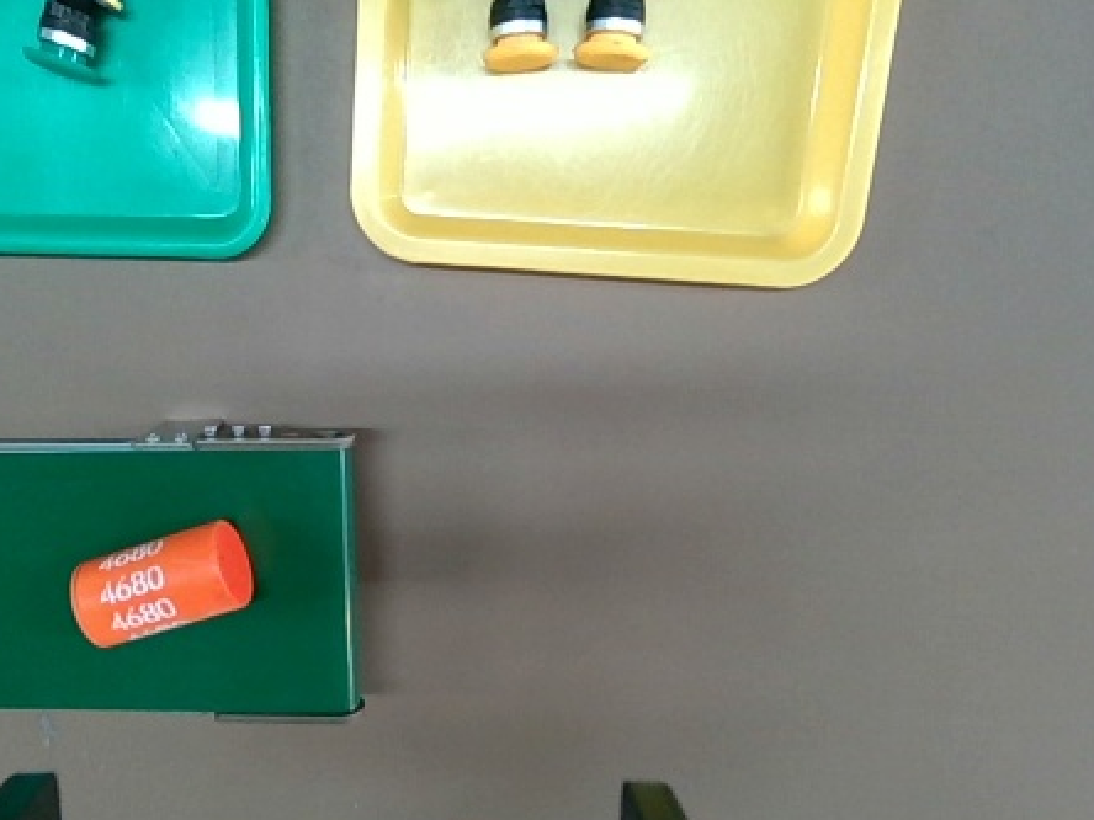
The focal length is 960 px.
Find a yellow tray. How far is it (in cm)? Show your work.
Position in the image: (651, 193)
Edge pixels: (355, 55), (887, 77)
Apparent size = √((887 − 355)² + (77 − 55)²) = 532 px
True size ≈ 27.2 cm
Distance from the camera = focal length × true size ÷ apparent size = 960 × 27.2 ÷ 532 = 49.1 cm
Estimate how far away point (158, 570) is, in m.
0.482
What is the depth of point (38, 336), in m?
0.556
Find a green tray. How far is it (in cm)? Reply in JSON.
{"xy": [38, 193], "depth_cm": 53.5}
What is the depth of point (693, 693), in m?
0.580
